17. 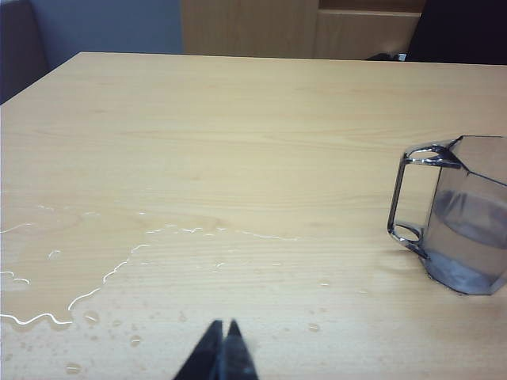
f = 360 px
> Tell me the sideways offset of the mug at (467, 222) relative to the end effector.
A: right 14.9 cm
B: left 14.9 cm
A
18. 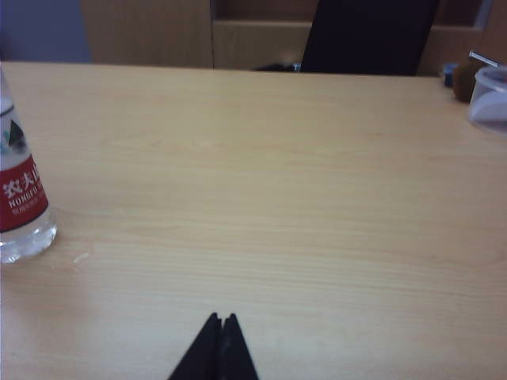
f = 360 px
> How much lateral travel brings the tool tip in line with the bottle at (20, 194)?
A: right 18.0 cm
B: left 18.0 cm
B
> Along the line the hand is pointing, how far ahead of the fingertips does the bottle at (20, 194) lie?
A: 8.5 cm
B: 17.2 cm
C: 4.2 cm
B
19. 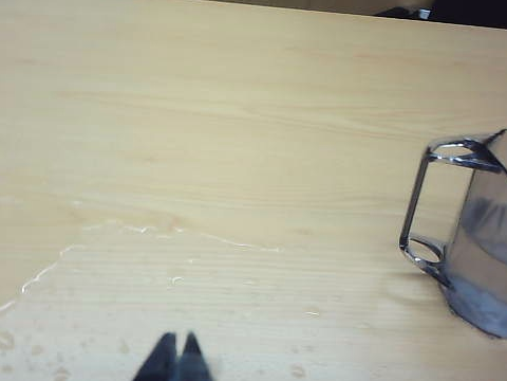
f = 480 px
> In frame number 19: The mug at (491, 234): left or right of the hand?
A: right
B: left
A
